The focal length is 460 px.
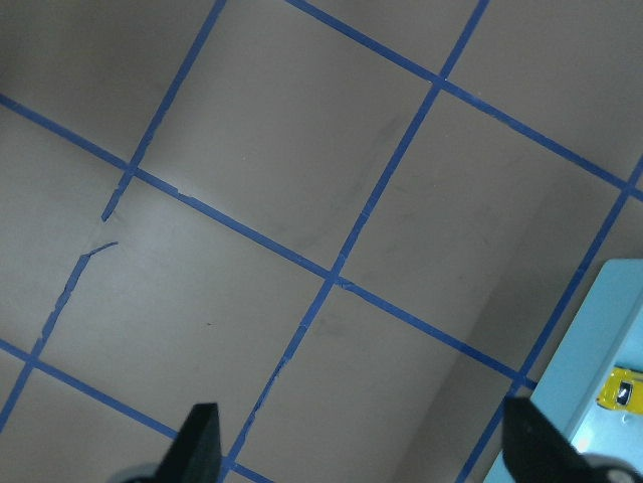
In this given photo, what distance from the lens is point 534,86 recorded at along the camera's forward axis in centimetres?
49.5

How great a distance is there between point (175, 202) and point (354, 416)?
0.307m

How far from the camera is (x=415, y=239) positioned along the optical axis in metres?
0.506

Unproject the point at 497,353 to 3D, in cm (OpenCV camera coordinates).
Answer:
(18.9, 12.8, 51.4)

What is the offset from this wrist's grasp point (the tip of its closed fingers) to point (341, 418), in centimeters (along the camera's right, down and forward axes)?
(0.4, 14.1, 36.0)

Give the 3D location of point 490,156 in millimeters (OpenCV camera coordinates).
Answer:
(176, -88, 500)

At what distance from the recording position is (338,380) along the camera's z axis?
0.517 meters

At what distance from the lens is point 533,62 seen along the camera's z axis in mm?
493

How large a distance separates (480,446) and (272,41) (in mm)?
499

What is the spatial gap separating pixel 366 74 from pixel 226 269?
0.257 m

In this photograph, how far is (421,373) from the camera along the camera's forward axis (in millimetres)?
516

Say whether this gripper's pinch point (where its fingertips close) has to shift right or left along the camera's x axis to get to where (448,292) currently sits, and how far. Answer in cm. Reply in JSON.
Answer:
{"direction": "right", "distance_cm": 12.2}

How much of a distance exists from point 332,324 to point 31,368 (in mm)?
339

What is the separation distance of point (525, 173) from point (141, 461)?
534mm

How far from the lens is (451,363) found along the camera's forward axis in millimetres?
515

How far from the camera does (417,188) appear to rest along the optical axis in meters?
0.502

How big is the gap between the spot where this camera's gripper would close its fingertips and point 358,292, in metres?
0.351

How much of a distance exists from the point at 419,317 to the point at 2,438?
490mm

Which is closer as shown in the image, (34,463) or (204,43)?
(204,43)

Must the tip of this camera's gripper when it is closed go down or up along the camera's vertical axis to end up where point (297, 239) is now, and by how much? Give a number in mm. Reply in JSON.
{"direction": "up", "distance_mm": 58}

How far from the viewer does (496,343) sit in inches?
20.21

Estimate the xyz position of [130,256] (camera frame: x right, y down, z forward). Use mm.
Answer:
(-216, 19, 508)

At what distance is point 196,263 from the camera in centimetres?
50.9
